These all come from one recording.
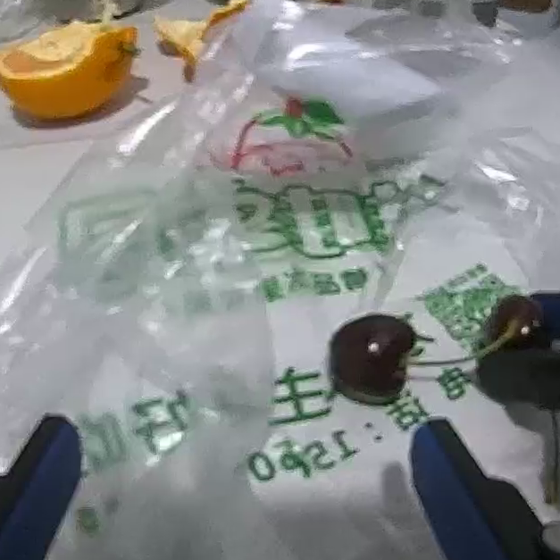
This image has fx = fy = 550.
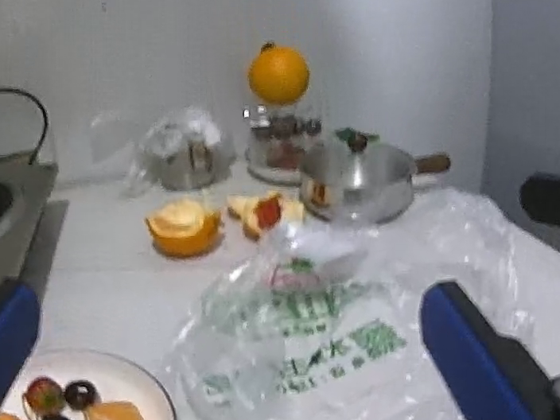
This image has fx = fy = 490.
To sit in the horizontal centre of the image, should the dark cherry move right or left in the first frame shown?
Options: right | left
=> left
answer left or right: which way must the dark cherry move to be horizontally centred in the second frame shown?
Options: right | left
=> right
